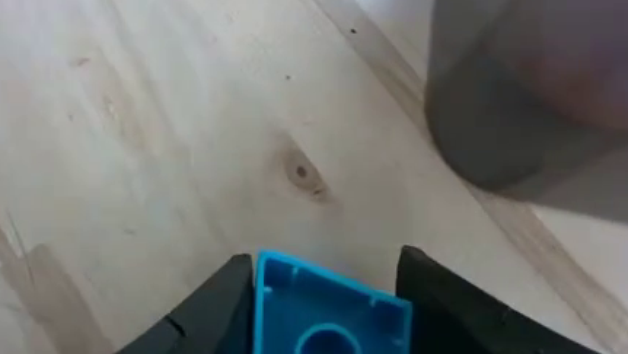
How distant is the spot at (381, 80) from the spot at (86, 318)? (Unit: mm) Tell me briefly. -> Approximately 92 mm.
Could you work out the distance between the spot at (522, 83) and the spot at (63, 178)? (Unit: mm) Tell me briefly. -> 102 mm or so.
Any idea how far the spot at (80, 134) is from the spot at (276, 204)? (Unit: mm) Tell me briefly. -> The distance is about 48 mm.
Is the spot at (86, 318) in front of the spot at (381, 80), as seen from the camera? Reply YES or NO. -> YES
How much distance separates the camera from the spot at (276, 204)? (Unit: mm) Tell me briefly. -> Maybe 112 mm.
